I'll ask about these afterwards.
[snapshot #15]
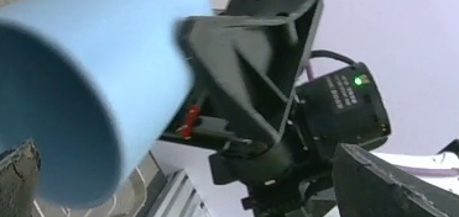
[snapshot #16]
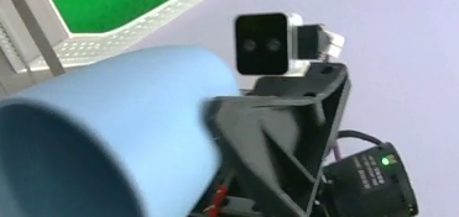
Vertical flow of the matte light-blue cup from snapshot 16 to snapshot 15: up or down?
up

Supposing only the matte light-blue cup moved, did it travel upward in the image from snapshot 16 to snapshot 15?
yes

